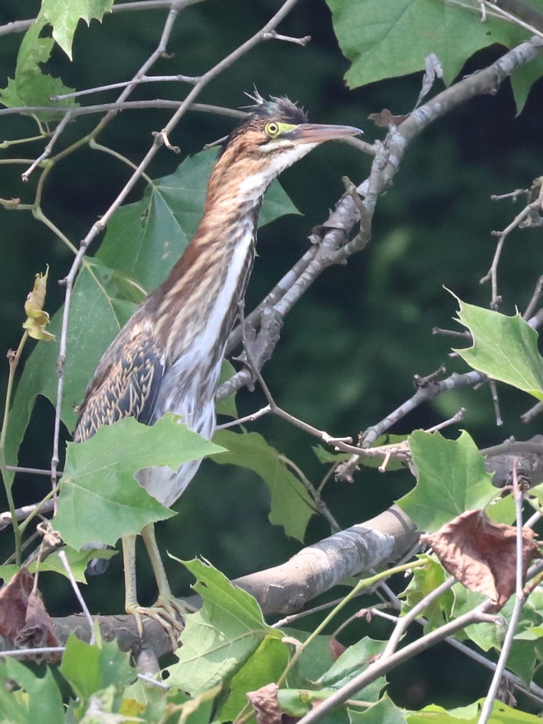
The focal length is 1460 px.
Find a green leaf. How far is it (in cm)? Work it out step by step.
Position in the image: (82, 347)
Opposite edges: (6, 457), (119, 275)
Span in the image = √((119 - 6)² + (457 - 275)²) = 214 px
Actual span ≈ 17.5 cm
Distance from the camera = focal length · actual span / span in the image = 1460 · 17.5 / 214 = 119.4 cm
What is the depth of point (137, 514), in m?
0.861
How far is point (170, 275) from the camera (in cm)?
123.5
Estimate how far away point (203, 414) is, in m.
1.212
